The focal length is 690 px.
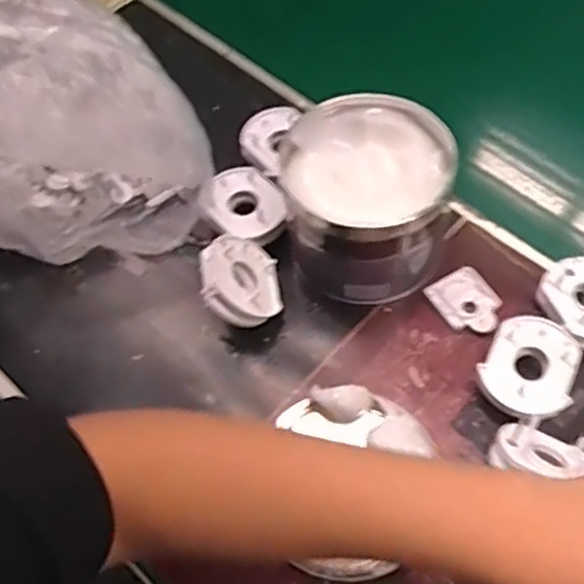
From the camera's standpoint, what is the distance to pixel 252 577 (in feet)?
1.483

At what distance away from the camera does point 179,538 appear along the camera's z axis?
34.4cm

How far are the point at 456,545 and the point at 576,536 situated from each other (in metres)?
0.056

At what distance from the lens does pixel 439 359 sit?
1.723 feet

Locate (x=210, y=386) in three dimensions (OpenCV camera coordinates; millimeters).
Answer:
(-64, 75, 554)

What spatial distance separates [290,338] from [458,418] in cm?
15.1

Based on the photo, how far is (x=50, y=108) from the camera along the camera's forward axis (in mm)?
590

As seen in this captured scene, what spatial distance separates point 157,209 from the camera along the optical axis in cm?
62.0

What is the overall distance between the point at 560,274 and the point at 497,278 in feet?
0.166

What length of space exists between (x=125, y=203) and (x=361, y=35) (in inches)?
39.18

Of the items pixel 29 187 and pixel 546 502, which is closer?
pixel 546 502

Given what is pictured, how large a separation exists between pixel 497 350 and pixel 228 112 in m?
0.369

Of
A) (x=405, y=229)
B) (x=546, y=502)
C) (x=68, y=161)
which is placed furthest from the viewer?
(x=68, y=161)

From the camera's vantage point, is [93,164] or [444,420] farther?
[93,164]

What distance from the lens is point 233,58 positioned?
0.719 metres

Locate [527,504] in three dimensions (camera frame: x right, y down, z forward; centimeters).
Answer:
(11.2, 10.2, 31.9)

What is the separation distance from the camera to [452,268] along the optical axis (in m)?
0.562

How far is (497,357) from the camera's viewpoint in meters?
0.488

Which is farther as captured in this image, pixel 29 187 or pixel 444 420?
pixel 29 187

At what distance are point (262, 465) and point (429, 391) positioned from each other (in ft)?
0.683

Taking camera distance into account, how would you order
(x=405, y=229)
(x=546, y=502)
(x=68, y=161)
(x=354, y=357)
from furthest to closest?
(x=68, y=161) → (x=354, y=357) → (x=405, y=229) → (x=546, y=502)

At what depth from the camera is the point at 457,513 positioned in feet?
1.059

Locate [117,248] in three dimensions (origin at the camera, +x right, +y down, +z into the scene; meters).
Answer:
(-0.146, -0.036, 0.596)
